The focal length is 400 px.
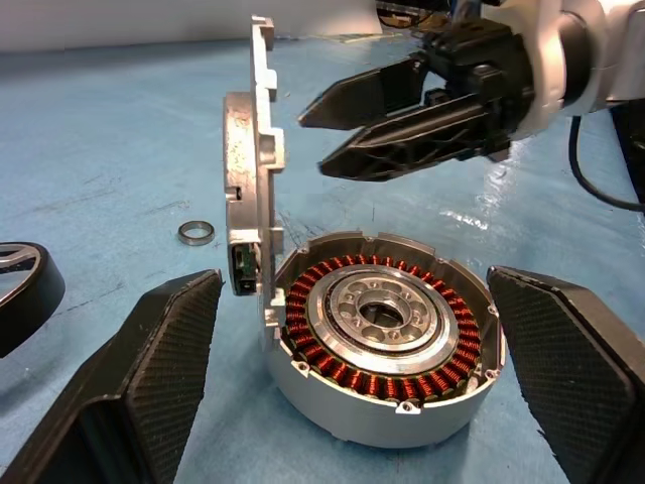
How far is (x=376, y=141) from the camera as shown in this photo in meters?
0.164

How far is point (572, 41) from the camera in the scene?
0.179 meters

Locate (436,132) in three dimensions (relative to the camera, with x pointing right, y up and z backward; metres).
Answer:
(0.047, 0.046, -0.163)

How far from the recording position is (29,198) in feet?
0.795

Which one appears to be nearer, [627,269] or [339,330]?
[339,330]

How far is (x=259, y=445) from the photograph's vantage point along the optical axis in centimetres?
13.8

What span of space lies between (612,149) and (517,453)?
0.479m

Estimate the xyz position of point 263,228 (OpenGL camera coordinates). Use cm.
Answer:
(-1.5, 0.4, -10.2)

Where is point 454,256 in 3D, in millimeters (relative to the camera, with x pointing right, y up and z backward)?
(81, -7, -247)

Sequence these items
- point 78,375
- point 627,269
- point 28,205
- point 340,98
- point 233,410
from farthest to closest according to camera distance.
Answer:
point 627,269
point 28,205
point 340,98
point 233,410
point 78,375

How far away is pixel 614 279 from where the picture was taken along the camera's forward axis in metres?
0.252

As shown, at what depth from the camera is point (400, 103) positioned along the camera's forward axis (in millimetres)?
218

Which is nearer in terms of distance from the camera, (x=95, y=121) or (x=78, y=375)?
(x=78, y=375)

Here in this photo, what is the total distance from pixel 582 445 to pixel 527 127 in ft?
0.525

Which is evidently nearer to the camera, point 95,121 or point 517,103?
point 517,103

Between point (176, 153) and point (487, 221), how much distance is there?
0.246 meters

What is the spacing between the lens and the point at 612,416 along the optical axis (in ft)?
0.202

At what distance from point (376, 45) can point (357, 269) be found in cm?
85.5

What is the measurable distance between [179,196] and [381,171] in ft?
0.498

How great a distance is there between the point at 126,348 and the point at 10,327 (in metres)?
0.093

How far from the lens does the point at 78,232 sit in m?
0.221

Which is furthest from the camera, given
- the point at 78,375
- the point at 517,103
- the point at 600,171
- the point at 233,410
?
the point at 600,171

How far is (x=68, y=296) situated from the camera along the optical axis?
0.182 metres
